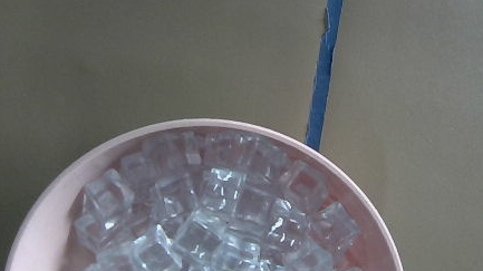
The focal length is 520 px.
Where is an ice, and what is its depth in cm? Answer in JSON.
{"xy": [303, 183], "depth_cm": 29.8}
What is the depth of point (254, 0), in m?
0.34
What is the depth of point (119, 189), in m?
0.29
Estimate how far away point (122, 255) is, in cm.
29.2
